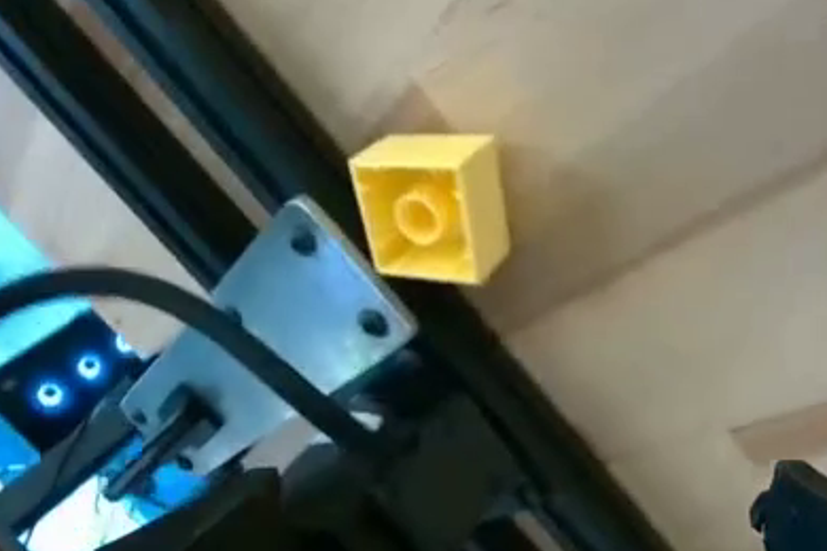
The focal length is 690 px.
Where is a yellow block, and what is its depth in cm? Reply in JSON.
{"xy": [431, 204], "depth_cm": 16.6}
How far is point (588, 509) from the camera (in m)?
0.212
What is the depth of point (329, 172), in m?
0.192
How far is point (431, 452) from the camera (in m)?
0.178
